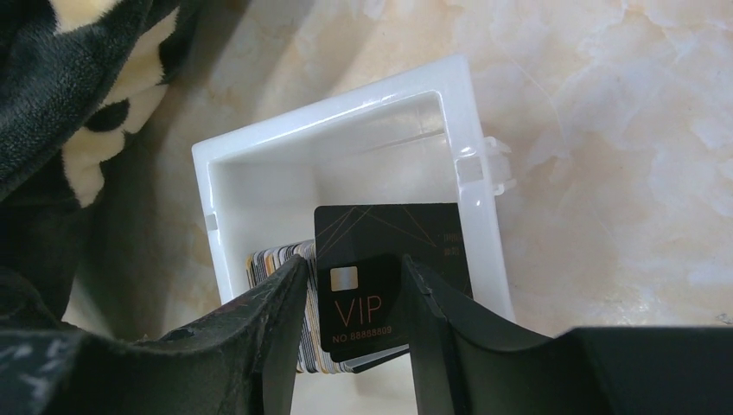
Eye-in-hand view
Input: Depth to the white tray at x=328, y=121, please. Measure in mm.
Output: 133mm
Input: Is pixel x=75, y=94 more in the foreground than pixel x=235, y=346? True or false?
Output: false
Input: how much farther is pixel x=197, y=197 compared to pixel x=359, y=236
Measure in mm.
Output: 130mm
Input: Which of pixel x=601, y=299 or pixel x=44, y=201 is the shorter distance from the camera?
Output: pixel x=601, y=299
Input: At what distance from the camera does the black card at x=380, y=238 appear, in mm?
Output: 148mm
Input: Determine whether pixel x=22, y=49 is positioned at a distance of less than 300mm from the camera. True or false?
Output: true
